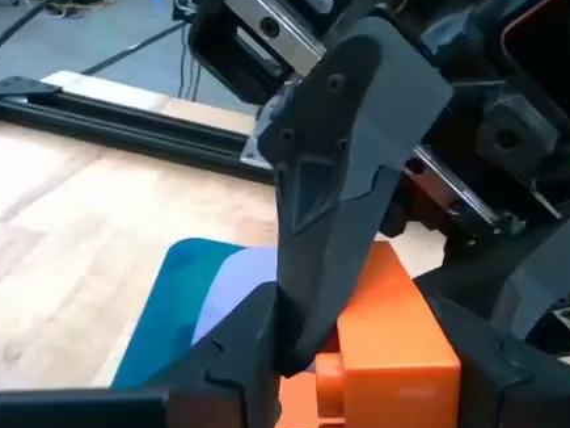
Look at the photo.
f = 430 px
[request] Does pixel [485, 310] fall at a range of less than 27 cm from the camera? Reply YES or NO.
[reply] YES
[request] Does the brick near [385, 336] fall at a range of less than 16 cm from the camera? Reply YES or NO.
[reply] YES
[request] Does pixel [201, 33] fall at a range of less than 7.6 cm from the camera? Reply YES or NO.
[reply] NO
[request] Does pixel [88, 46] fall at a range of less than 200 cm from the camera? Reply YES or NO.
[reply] NO
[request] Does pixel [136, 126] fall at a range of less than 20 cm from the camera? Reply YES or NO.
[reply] NO
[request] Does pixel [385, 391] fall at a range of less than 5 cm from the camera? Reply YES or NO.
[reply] NO
